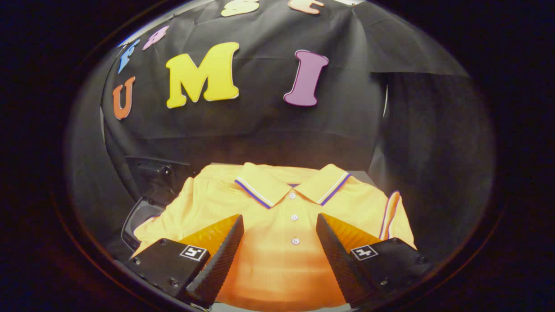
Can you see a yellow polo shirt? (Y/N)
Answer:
Y
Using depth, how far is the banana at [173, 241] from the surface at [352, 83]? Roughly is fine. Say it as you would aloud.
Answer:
Not in view
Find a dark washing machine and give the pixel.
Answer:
Can't see any dark washing machine
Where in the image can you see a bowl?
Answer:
Not in frame
